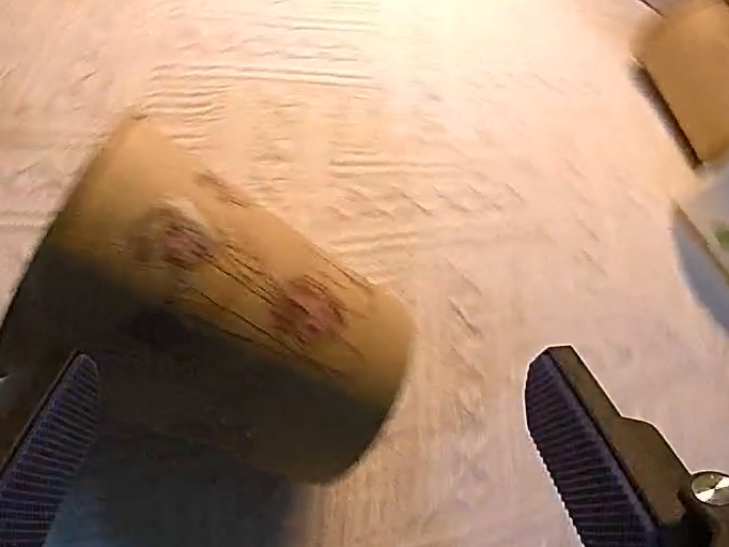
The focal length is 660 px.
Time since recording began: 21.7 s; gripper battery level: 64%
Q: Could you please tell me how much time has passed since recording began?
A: 21.7 seconds
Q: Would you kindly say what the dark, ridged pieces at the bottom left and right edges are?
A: They appear to be the fingers of the gripper.
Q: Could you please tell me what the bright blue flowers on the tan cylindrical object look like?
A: The markings on the tan cylindrical object are actually reddish-purple with dark lines, not bright blue.
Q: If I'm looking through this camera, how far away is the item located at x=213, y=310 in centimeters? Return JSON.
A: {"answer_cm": 12.8}
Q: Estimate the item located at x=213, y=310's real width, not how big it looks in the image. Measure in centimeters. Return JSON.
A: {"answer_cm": 5.6}
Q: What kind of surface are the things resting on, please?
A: A pale, textured, cloth-like surface.
